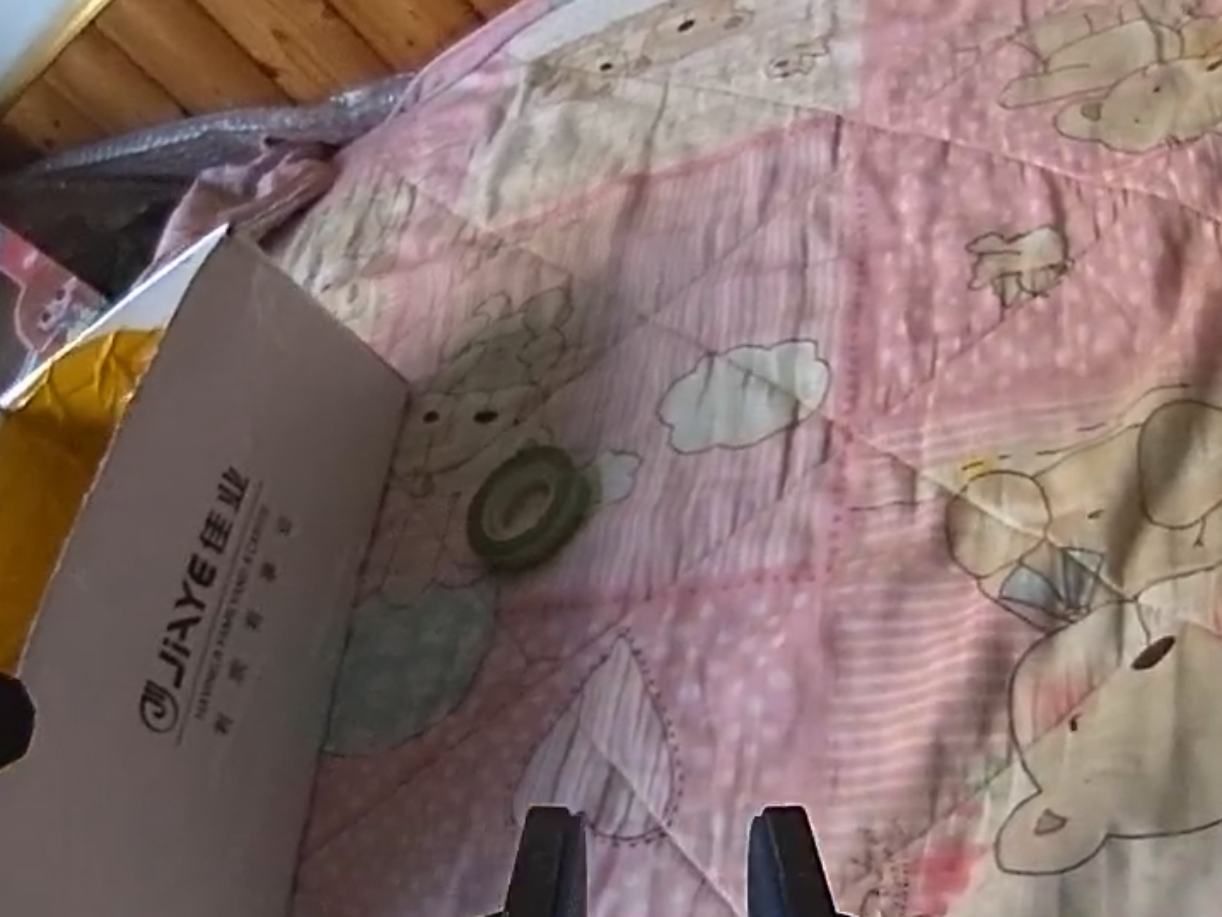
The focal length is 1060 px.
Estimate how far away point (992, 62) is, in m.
0.373
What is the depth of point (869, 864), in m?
0.244
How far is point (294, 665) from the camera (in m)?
0.380
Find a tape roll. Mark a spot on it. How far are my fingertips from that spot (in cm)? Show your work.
Where the fingertips would meet: at (656, 859), depth ≈ 12.9 cm
Tape roll: at (535, 504), depth ≈ 38.5 cm
Ahead = object depth − fingertip depth = 38.5 − 12.9 = 25.6 cm
Right of the fingertips ≈ -4.3 cm
Down from the fingertips ≈ -6.0 cm
Distance = √(ahead² + right² + down²) = √(25.6² + (-4.3)² + (-6.0)²) = 26.6 cm
